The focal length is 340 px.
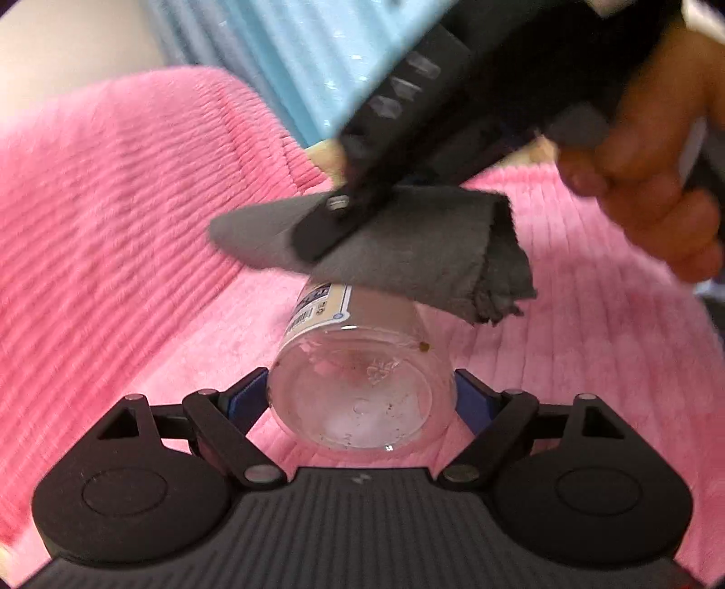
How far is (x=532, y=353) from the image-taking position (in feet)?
0.625

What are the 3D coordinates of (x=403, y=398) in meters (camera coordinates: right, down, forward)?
(0.013, 0.036, 0.124)

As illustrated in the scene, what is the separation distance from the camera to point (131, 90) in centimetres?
31.5

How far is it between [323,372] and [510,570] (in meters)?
0.097

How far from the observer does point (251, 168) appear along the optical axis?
524 mm

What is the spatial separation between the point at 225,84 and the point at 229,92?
0.019 meters

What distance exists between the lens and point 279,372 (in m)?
0.123

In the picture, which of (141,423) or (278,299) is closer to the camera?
(141,423)

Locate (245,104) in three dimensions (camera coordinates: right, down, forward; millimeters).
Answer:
(-221, -357, 510)

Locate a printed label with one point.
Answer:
[316,308]

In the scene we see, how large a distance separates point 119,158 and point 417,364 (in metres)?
0.418

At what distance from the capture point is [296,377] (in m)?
0.124

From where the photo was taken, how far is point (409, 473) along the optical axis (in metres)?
0.062

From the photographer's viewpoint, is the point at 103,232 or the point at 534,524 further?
the point at 103,232

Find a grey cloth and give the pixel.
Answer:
(408, 253)

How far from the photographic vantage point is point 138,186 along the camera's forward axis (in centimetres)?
33.0

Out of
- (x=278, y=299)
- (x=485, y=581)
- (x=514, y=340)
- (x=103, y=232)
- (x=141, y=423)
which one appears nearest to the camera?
(x=485, y=581)

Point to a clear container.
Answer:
(362, 385)

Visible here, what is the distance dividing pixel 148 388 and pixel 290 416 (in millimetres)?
300

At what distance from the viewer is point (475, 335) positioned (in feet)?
0.744
